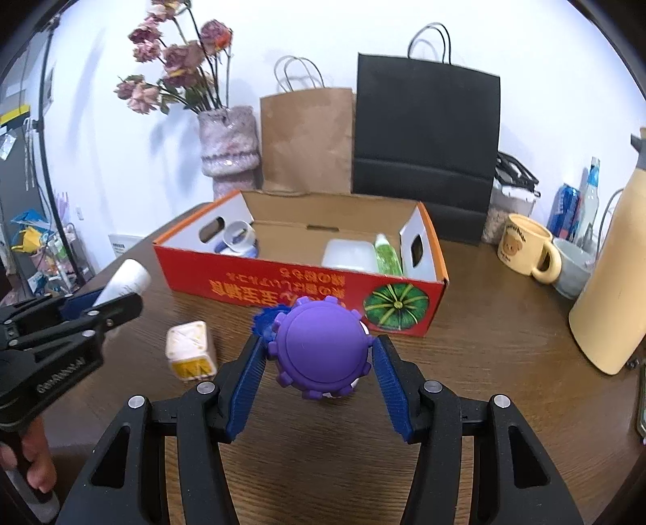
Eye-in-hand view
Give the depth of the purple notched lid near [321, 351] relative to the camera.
10.7 centimeters

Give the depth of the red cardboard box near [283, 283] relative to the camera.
22.6 centimeters

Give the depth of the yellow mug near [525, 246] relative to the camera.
29.3 centimeters

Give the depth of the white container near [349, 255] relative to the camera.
28.1 centimeters

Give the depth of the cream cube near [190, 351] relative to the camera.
17.5 centimeters

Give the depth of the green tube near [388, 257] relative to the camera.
29.4 centimeters

